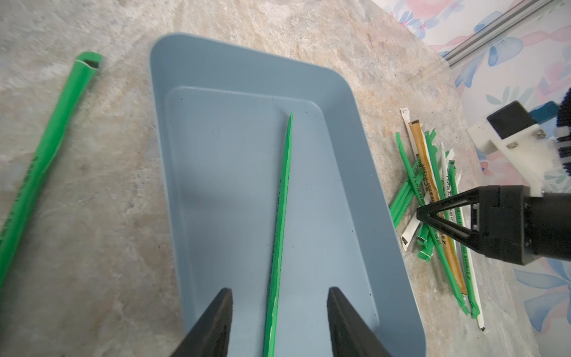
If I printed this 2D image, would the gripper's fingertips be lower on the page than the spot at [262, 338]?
no
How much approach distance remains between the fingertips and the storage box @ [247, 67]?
around 12.6 centimetres
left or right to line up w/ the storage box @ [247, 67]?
left
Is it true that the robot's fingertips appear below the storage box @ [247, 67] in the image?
yes
